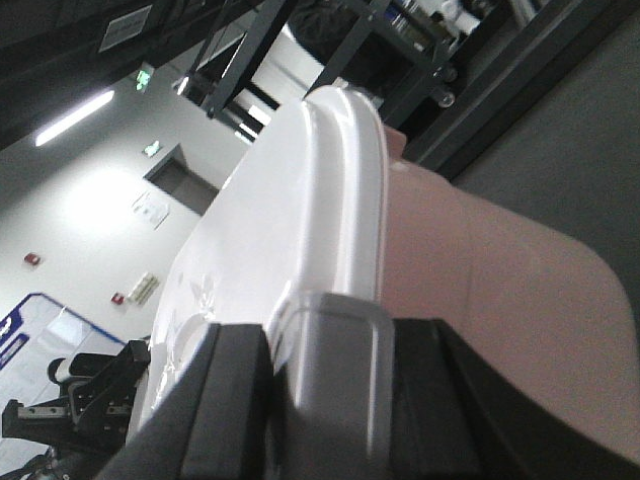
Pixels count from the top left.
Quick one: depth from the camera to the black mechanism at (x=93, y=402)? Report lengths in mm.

378

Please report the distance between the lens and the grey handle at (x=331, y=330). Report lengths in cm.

9.2

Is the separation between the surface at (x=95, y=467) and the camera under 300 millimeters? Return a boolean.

false

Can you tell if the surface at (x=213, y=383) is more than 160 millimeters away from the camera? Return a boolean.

false

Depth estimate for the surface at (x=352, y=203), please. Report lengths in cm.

12.2

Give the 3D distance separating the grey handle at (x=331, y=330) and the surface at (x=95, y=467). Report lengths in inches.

16.6

